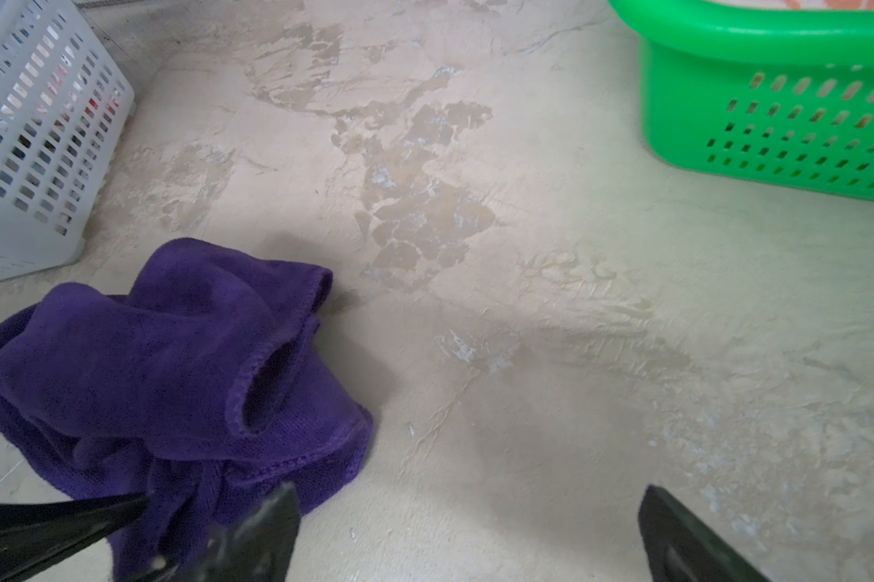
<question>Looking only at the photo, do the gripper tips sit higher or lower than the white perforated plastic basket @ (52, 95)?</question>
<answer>The gripper tips are lower in the photo.</answer>
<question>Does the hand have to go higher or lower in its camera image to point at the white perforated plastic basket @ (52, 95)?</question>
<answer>Up, in the camera frame.</answer>
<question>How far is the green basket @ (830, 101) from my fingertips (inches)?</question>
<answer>The gap is 7.4 inches.</answer>
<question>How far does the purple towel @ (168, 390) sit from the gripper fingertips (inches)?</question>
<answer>4.7 inches away.</answer>
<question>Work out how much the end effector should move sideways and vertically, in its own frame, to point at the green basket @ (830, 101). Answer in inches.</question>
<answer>It's 5.4 inches right and 3.7 inches up.</answer>
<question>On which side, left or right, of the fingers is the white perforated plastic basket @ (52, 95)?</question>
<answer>Left, that's it.</answer>
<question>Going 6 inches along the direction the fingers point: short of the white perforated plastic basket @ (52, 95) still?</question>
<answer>yes</answer>
